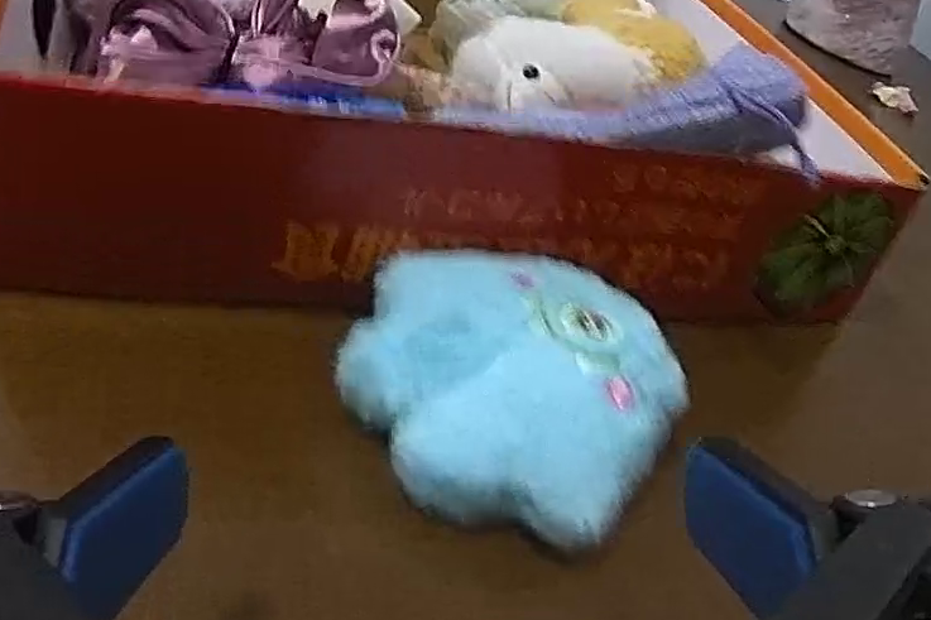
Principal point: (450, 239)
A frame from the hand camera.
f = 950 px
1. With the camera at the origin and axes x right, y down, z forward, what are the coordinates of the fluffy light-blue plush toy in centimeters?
(1.7, 4.3, 22.7)
